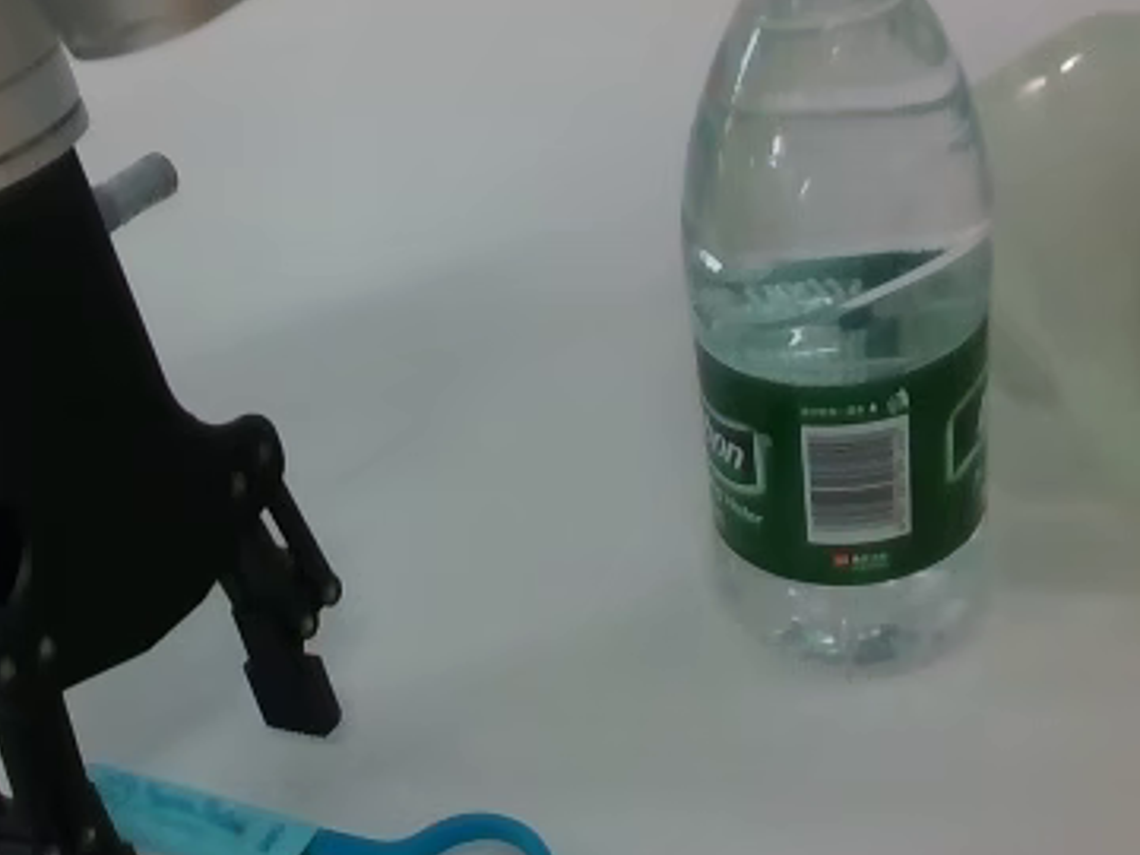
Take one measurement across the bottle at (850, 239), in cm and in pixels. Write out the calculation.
Real size ~ 5.8 cm
Edges: (682, 239), (989, 239)
Apparent size = 989 - 682 = 307 px
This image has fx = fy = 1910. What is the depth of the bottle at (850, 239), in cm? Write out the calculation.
Depth = focal length * real size / apparent size = 1910 * 5.8 / 307 = 36.1 cm
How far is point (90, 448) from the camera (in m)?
0.355
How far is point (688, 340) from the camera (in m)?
0.550
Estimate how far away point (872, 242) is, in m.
0.364
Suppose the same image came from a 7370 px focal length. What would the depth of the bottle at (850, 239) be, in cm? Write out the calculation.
Depth = focal length * real size / apparent size = 7370 * 5.8 / 307 = 139.2 cm
